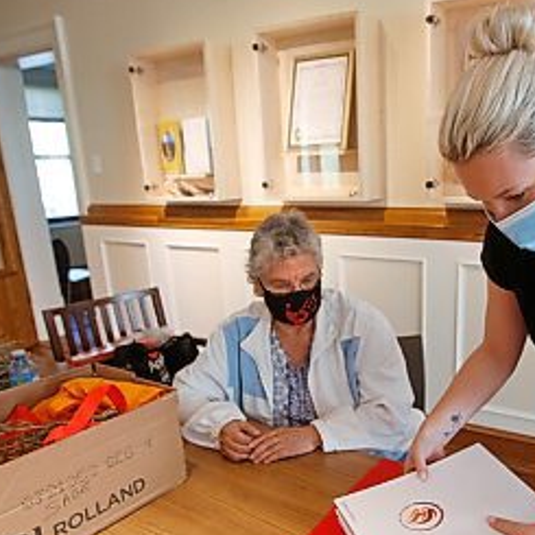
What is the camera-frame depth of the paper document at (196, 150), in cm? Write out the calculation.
Edges: (193, 117), (198, 177)
Actual size parallel to the image plane ≈ 30.8 cm
Apparent size = √((198 − 193)² + (177 − 117)²) = 60 px
Focal length ≈ 570 px
Distance = focal length × actual size / apparent size = 570 × 30.8 / 60 = 292.6 cm
